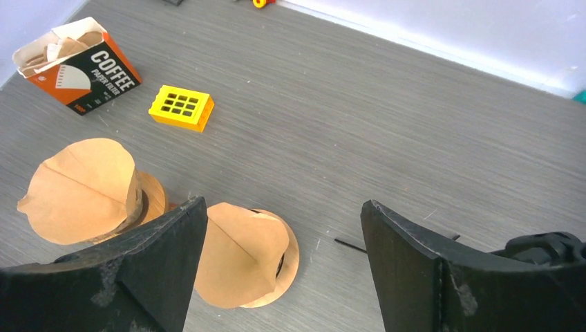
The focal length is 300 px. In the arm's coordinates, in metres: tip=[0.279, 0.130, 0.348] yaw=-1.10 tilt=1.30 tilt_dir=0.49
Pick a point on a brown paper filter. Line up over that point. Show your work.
Brown paper filter: at (82, 200)
Where the gripper would land: (296, 265)
Error right in the image ≈ -0.204 m
Error up in the image ≈ 0.048 m
Image right, in the arm's axes = (cos(yaw), sin(yaw)) = (cos(-1.10), sin(-1.10)) = (0.454, -0.891)
Image up, in the arm's axes = (-sin(yaw), cos(yaw)) = (0.891, 0.454)
Move = error right · image right + error up · image up = -0.204 · (0.454, -0.891) + 0.048 · (0.891, 0.454) = (-0.050, 0.204) m
New position = tip + move = (0.279, 0.130) + (-0.050, 0.204) = (0.229, 0.334) m
Length of the move = √((-0.050)² + 0.204²) = 0.210 m
Lined up before the move (within 0.02 m)? 0.210 ≥ 0.02, so no
